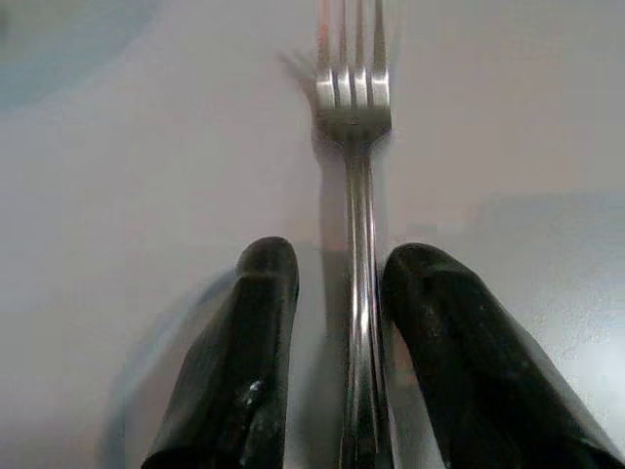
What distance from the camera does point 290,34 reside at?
141 mm

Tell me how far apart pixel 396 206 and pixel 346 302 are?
0.102 feet

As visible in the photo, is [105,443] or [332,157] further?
[332,157]

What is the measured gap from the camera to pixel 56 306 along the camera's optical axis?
107 mm

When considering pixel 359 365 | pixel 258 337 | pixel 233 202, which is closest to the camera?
pixel 258 337

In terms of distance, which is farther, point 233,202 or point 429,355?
point 233,202

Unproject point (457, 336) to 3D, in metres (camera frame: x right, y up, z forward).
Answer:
(0.024, -0.018, 0.066)

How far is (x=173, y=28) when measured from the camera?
150 millimetres

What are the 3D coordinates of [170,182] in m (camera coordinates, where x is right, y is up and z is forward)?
(-0.043, 0.015, 0.121)

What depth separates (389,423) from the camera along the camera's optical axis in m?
0.09

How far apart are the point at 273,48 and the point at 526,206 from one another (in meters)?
0.10

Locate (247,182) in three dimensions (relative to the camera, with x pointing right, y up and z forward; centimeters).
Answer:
(-1.9, 1.5, 12.0)

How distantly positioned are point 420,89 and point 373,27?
0.098 feet

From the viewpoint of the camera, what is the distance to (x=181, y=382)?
0.06 meters

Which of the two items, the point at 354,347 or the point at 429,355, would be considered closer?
the point at 429,355

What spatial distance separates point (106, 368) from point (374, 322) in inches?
2.67

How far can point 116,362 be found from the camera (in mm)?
100

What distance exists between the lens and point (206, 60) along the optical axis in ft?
0.47

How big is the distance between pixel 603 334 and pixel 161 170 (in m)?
0.13

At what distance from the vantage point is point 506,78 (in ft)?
0.43

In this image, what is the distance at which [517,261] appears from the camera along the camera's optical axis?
10.6 cm

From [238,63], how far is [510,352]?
12.4cm

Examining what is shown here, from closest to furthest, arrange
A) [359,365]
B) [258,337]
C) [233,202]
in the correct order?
[258,337] → [359,365] → [233,202]
